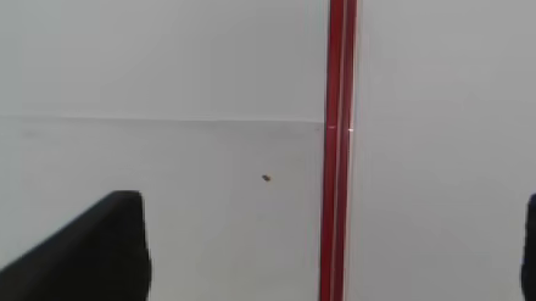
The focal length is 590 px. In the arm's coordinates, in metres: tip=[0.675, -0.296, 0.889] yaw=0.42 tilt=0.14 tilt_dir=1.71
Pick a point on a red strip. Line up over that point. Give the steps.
Red strip: pixel (341, 104)
Where the gripper would land: (322, 86)
Gap right in the picture ~ 0.007 m
Gap up in the picture ~ -0.008 m
Picture right, in the arm's axes = (cos(yaw), sin(yaw)) = (cos(0.42), sin(0.42)) = (0.913, 0.408)
Picture up, in the arm's axes = (-sin(yaw), cos(yaw)) = (-0.408, 0.913)
Move = gap right * picture right + gap up * picture up = 0.007 * (0.913, 0.408) + (-0.008) * (-0.408, 0.913) = (0.010, -0.004) m
Goal = tip + move = (0.675, -0.296) + (0.010, -0.004) = (0.685, -0.300) m
Length of the move = sqrt(0.010**2 + (-0.004)**2) = 0.011 m
Lined up before moving (within 0.02 m)? 0.011 < 0.02, so yes
